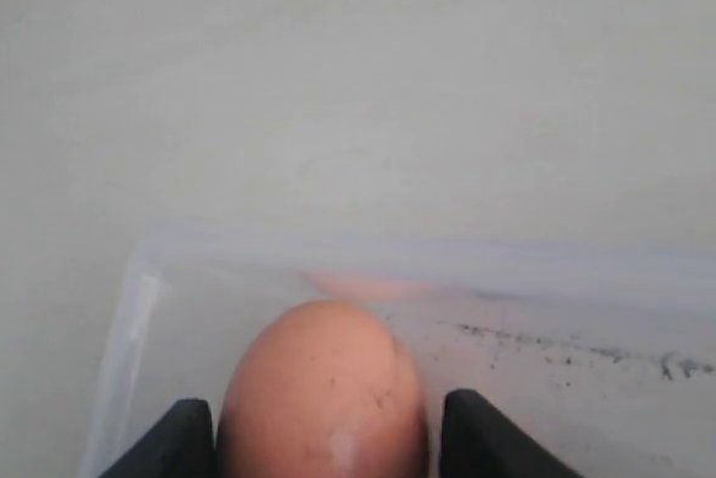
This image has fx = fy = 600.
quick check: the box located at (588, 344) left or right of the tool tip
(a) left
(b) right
b
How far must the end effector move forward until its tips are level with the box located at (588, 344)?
8 mm
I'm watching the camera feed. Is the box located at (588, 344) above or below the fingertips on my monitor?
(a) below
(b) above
b
